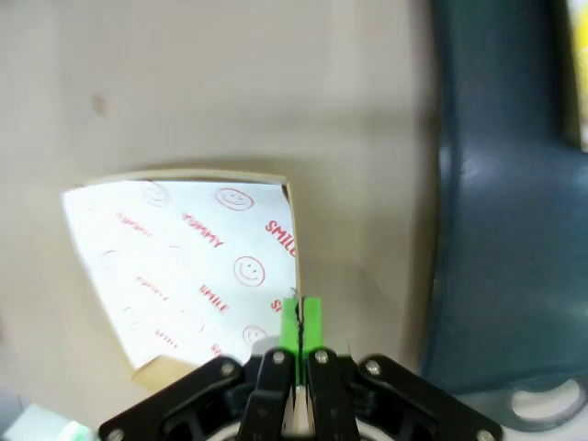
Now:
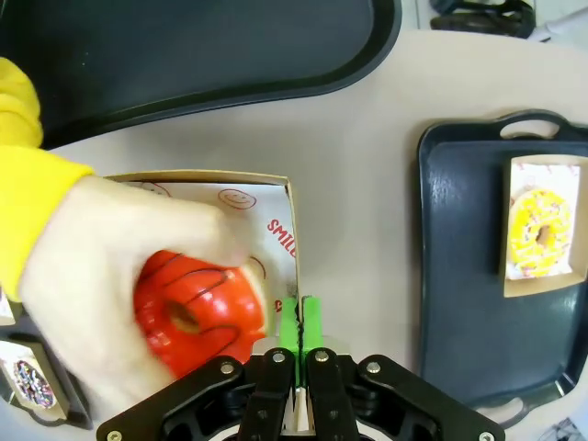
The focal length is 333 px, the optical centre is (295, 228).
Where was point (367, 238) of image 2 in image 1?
[346, 31]
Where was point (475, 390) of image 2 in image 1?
[521, 357]
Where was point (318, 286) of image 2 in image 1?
[259, 105]
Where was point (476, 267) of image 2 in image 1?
[530, 111]
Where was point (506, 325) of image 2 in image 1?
[577, 237]
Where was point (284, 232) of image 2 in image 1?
moved
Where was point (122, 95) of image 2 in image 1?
out of view
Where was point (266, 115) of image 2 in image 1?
out of view
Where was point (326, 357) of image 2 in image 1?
on the gripper
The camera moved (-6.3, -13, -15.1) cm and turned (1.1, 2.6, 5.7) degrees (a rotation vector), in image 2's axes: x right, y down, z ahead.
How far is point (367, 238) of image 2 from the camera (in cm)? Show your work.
Same point in image 1: (346, 31)
Lens distortion: too large to triangulate
Depth: about 33.3 cm
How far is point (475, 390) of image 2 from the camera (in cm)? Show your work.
Same point in image 1: (521, 357)
Lens distortion: too large to triangulate
Depth: about 36.3 cm
